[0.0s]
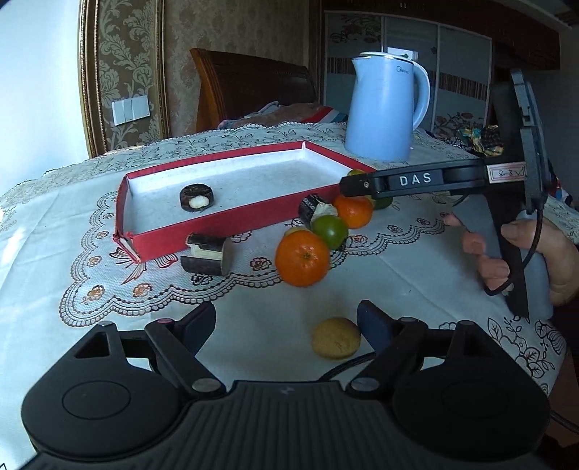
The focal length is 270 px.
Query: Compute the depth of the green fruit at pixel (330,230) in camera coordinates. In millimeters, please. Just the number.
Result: 243
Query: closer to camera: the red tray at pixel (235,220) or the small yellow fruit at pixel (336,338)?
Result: small yellow fruit
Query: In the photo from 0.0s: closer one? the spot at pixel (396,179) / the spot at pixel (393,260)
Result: spot at pixel (396,179)
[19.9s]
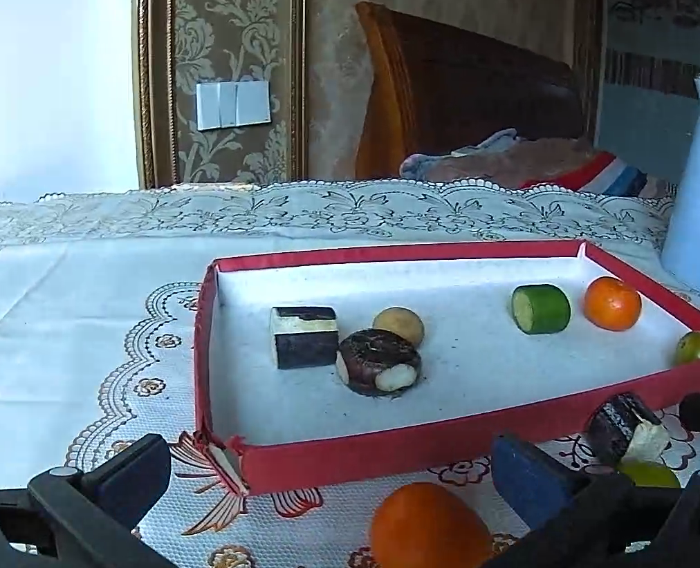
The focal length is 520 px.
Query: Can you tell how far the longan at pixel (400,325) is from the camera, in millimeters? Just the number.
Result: 298
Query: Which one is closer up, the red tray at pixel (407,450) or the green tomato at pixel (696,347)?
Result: red tray
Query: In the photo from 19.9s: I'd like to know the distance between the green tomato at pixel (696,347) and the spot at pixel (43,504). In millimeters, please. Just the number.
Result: 338
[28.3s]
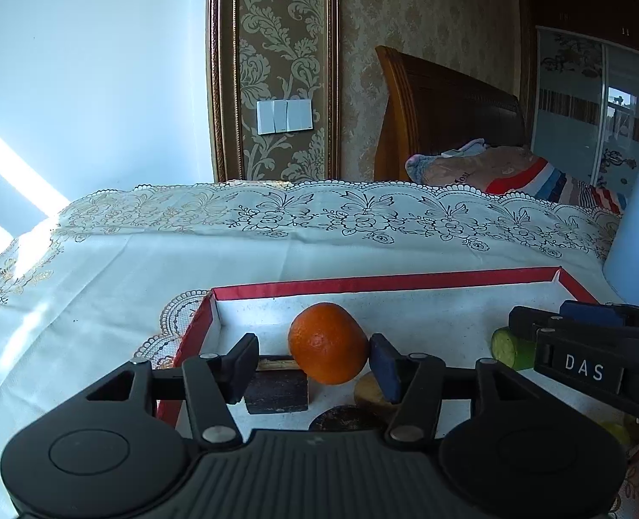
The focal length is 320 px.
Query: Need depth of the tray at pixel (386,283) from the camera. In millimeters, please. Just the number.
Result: 236
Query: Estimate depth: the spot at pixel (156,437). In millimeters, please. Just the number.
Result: 53
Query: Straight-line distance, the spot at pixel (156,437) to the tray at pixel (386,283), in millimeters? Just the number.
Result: 202
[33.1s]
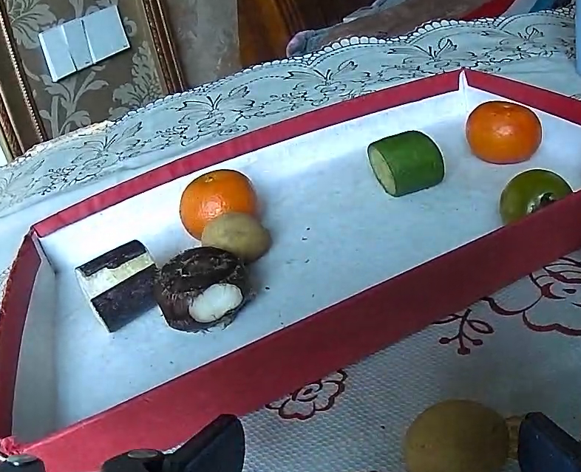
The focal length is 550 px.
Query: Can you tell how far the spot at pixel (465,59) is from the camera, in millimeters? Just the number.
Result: 546
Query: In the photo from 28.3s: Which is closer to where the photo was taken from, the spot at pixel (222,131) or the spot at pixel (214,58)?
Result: spot at pixel (214,58)
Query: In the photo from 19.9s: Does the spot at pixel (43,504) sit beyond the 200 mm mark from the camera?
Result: no
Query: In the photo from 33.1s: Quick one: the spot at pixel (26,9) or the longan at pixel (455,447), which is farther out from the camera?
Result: spot at pixel (26,9)
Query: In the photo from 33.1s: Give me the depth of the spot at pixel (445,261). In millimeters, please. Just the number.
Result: 185
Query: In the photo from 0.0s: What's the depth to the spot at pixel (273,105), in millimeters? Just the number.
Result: 1660
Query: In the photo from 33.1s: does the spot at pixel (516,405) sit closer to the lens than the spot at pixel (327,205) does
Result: yes
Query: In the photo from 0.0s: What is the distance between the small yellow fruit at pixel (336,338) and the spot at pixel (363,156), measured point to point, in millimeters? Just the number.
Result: 467
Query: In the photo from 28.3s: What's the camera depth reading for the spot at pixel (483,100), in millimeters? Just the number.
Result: 1486
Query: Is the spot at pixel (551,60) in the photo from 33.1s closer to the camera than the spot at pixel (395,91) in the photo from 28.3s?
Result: yes
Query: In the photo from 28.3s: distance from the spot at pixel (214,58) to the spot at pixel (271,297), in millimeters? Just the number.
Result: 654
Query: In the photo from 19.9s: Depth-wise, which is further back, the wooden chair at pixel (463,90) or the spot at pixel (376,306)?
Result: wooden chair at pixel (463,90)
